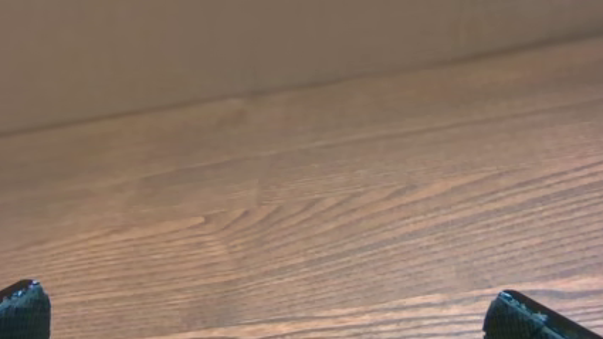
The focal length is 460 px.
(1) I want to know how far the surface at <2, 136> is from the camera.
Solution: 61.9 cm
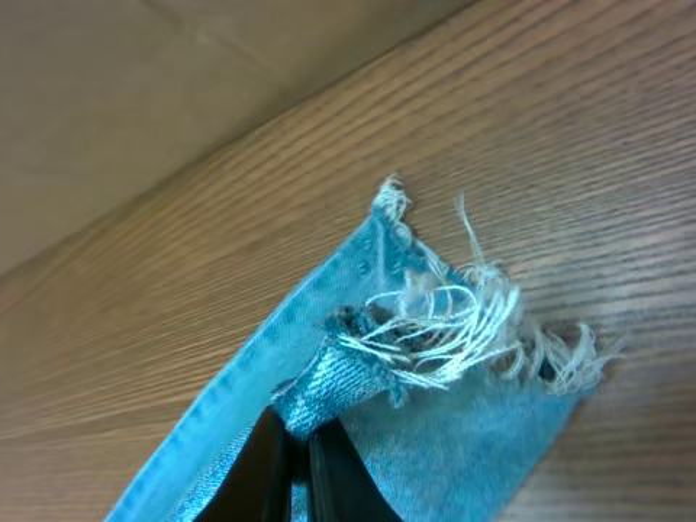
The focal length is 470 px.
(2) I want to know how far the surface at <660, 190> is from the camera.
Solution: 18.7 cm
